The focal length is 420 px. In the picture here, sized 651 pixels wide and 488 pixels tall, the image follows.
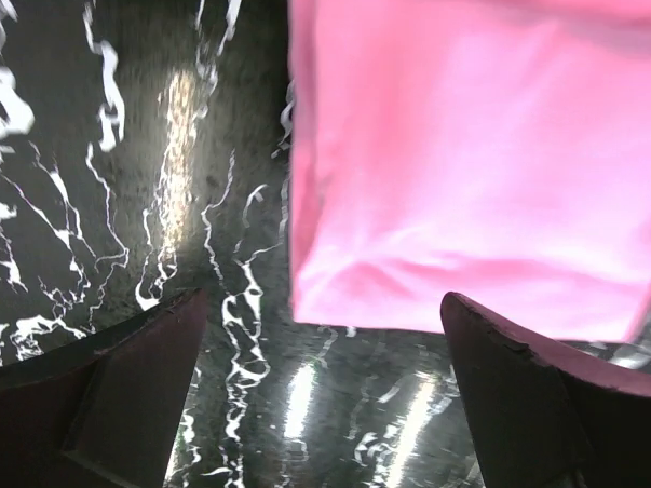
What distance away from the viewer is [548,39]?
0.186 m

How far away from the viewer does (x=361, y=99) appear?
7.65 inches

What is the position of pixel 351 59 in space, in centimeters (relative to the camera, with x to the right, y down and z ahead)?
(1.2, -8.2, 18.7)

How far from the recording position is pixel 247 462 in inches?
13.27

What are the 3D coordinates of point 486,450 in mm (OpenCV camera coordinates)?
(43, 55, 110)

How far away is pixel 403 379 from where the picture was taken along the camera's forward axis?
310mm

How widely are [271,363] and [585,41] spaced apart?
0.846 feet

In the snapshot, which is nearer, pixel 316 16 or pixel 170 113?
pixel 316 16

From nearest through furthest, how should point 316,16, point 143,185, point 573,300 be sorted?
point 316,16, point 143,185, point 573,300

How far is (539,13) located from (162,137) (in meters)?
0.192

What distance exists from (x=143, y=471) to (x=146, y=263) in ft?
0.569

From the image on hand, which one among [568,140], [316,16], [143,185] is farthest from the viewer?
[143,185]

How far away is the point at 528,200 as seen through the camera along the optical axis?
23.0cm

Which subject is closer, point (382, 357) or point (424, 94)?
point (424, 94)

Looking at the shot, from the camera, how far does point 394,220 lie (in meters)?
0.225

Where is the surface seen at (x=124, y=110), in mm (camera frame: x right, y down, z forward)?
(-105, -70, 219)

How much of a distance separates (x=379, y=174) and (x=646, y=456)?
16.9 cm

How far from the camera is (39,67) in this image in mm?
209

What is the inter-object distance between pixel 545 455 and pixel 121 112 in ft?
0.761

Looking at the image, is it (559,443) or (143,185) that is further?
(143,185)

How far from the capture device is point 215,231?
0.823ft

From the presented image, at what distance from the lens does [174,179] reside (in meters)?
0.236

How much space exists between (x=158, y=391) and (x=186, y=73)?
0.542 ft
